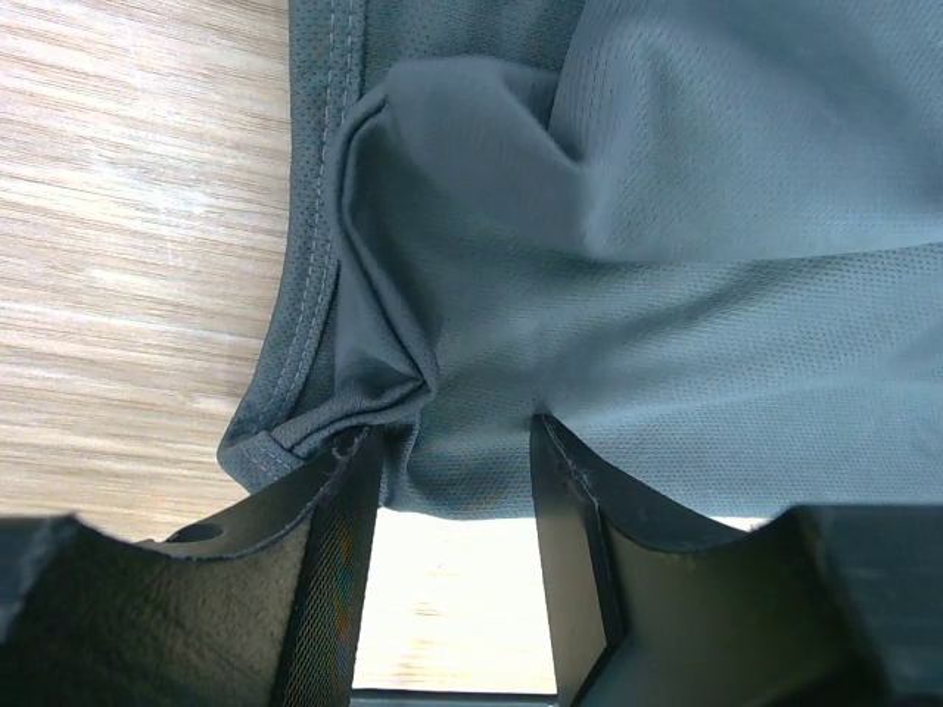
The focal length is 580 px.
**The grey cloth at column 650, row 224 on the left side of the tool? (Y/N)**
N

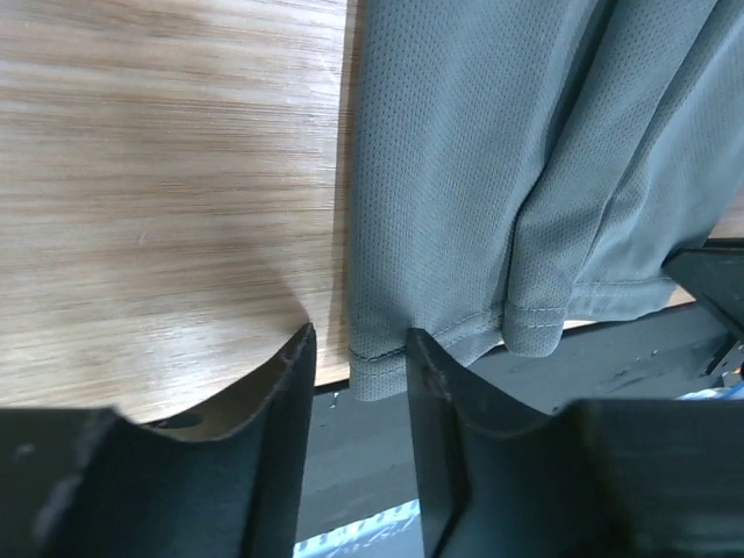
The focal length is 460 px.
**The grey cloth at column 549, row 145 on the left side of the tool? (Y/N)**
N

